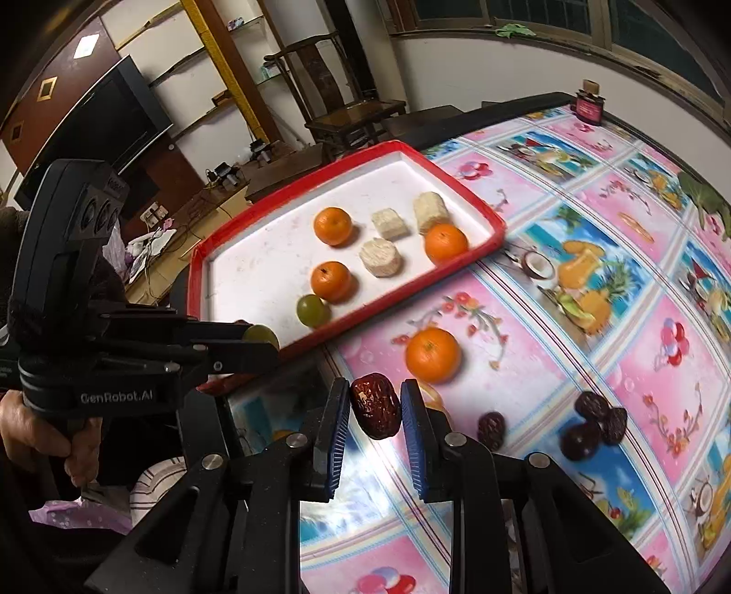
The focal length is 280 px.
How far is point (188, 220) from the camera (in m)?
1.422
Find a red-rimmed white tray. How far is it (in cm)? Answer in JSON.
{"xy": [250, 271], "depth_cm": 28.8}
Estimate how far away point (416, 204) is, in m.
0.244
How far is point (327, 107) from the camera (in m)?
1.285
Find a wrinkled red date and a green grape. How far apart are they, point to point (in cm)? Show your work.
Wrinkled red date: at (374, 400), depth ≈ 11.3 cm
Green grape: at (313, 312), depth ≈ 22.0 cm
Offset across the image ≈ 6.1 cm
Depth offset = 22.0 - 11.3 = 10.7 cm
Distance = √(offset across the image² + depth offset²) = √(6.1² + 10.7²) = 12.3 cm
